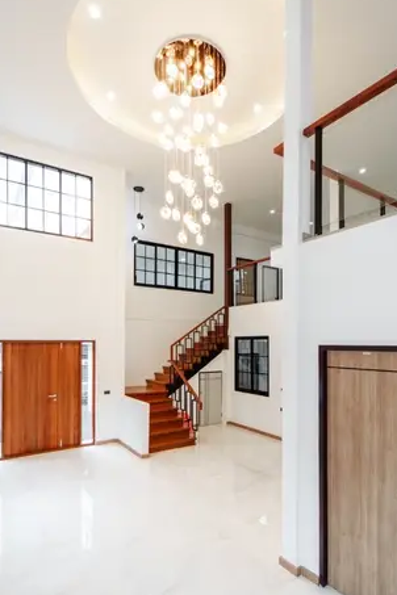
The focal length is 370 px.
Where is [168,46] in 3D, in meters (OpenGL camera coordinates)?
(-0.39, 3.43, -5.24)

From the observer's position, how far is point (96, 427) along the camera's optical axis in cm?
734

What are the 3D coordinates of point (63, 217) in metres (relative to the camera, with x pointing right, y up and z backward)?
(-2.63, 1.56, -7.48)

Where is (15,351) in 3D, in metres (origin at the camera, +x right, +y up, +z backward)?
(-3.25, -0.98, -6.72)

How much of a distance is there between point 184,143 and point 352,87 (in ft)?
8.82

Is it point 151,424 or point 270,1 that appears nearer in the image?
point 270,1

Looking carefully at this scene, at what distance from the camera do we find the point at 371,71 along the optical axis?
5.14m

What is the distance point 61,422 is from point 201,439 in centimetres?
283

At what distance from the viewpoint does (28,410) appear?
266 inches

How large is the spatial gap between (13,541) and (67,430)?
3300 mm

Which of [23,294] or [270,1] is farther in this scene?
[23,294]

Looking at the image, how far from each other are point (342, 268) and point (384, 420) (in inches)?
48.8

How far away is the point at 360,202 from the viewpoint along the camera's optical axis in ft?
12.2

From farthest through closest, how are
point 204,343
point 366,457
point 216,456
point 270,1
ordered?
1. point 204,343
2. point 216,456
3. point 270,1
4. point 366,457

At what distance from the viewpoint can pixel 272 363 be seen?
7948 mm

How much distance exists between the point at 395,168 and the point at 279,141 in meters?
2.53

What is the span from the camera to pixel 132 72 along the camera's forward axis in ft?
18.7

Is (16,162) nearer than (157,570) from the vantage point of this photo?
No

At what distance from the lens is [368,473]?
2.76 metres

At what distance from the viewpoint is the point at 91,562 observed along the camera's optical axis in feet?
11.2

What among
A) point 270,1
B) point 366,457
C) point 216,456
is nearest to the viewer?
point 366,457

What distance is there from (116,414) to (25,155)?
17.2ft

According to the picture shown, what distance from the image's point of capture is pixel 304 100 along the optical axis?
11.6 ft
